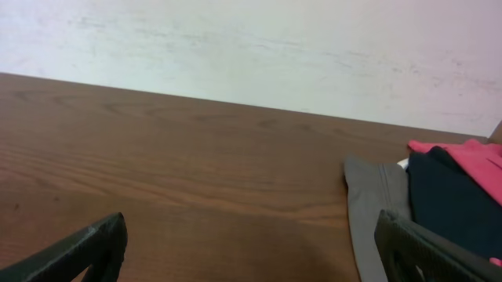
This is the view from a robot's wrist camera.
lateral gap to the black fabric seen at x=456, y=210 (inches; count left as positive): -10.3
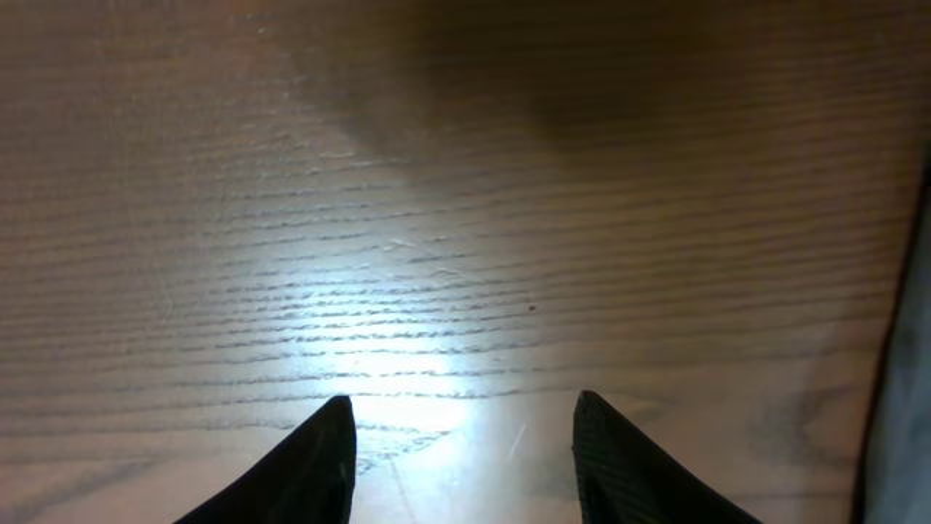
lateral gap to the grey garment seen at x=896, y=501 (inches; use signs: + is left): -6.9
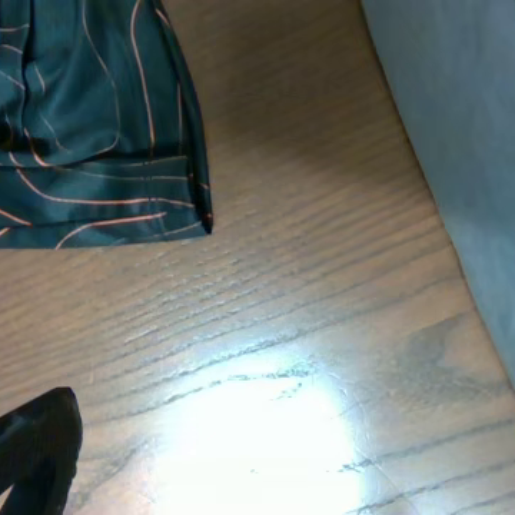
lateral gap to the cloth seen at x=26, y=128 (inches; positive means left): 4.8
